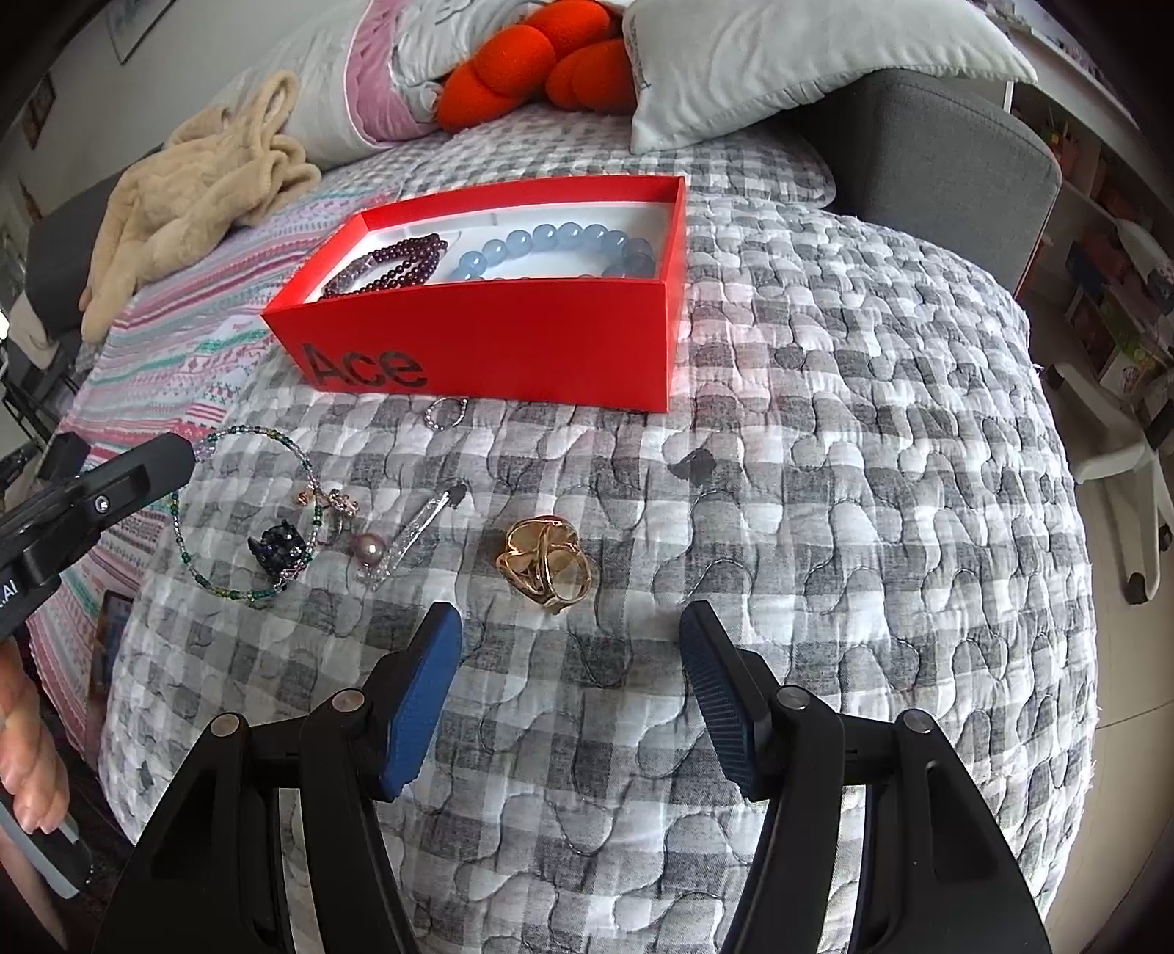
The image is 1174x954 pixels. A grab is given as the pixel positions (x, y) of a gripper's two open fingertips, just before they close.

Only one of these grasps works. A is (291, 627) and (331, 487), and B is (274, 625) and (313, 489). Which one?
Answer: B

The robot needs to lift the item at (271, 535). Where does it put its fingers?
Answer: [[263, 602], [316, 509]]

